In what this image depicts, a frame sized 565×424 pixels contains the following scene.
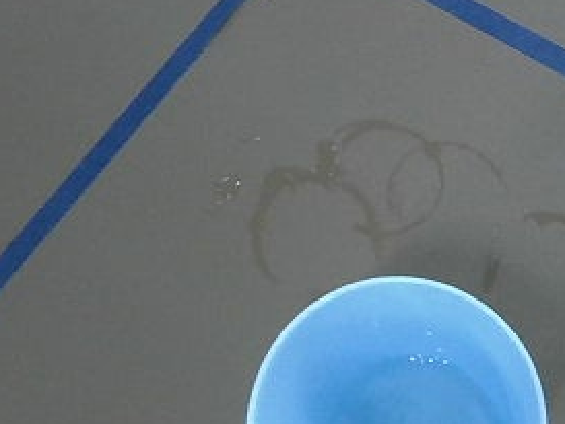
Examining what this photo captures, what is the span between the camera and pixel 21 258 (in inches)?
14.66

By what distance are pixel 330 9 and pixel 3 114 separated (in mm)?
139

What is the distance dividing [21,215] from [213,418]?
0.112 metres

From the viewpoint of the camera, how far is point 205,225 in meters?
0.362

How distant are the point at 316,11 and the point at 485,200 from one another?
0.347 feet

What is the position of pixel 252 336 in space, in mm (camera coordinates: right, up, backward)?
(-10, -44, -345)

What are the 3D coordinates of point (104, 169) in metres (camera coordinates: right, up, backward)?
(-0.069, 0.017, -0.378)

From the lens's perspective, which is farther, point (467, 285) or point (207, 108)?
point (207, 108)

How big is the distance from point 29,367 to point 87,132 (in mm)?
93

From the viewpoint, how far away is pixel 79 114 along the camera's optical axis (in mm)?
389

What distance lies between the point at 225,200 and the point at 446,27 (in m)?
0.110

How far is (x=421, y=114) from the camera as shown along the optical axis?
1.177 ft

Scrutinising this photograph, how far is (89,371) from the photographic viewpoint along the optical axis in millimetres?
353

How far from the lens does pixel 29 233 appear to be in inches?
14.77

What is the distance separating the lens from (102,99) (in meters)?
0.389

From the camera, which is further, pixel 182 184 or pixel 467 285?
pixel 182 184

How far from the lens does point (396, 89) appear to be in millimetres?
364

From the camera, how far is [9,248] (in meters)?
0.375

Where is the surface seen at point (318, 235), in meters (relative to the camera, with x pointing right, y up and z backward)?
(0.013, -0.009, -0.352)

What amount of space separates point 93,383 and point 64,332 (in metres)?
0.023
